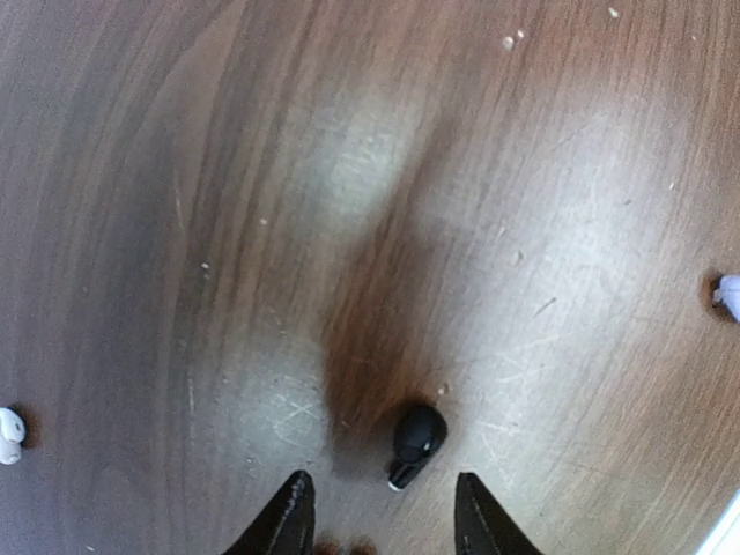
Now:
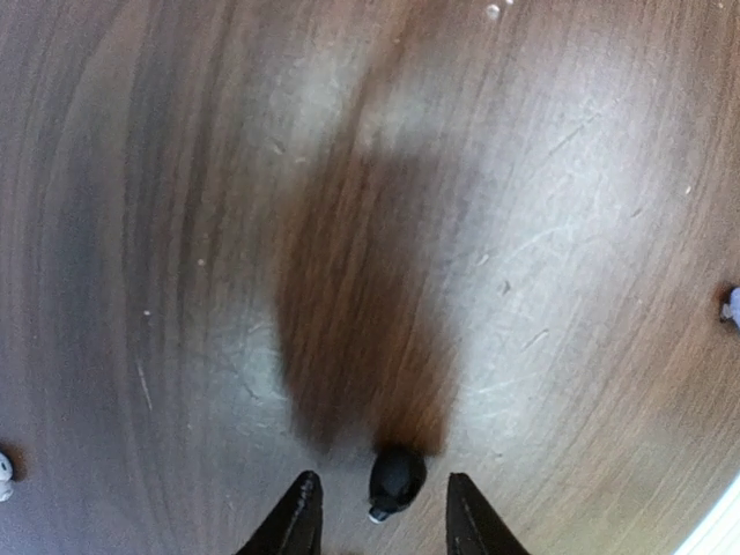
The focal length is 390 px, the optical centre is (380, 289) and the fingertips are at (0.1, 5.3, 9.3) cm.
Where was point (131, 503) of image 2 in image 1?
[144, 469]
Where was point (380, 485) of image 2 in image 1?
[404, 443]
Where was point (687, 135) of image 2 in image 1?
[668, 141]
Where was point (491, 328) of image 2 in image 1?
[508, 293]
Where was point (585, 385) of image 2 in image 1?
[592, 357]
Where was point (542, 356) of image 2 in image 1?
[552, 324]
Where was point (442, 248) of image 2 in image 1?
[467, 220]
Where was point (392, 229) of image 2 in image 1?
[428, 203]
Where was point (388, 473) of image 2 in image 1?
[411, 430]
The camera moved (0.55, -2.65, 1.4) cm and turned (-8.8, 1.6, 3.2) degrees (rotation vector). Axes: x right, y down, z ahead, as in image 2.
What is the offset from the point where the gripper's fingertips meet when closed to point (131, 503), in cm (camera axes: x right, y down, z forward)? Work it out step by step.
Match in image 1: (144, 469)
Lens distortion: too large to triangulate
Depth by eye ≈ 11.3 cm
Right of the camera ≈ -9.5 cm
Down from the camera ≈ 8.2 cm
From the fingertips = (right, down, depth) − fingertips = (-9.5, 8.2, 11.3) − (0.1, 5.3, 9.3) = (-9.6, 2.9, 2.0) cm
If I closed now, would that point be between the fingertips? no
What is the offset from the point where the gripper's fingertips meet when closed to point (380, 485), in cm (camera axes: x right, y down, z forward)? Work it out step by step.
Match in image 1: (404, 443)
Lens distortion: too large to triangulate
Depth by eye ≈ 9.6 cm
Right of the camera ≈ 0.0 cm
Down from the camera ≈ 5.3 cm
From the fingertips = (right, down, depth) − fingertips = (0.0, 5.3, 9.6) − (0.1, 5.3, 9.3) = (-0.1, 0.0, 0.3) cm
If I closed now, would that point be between the fingertips? yes
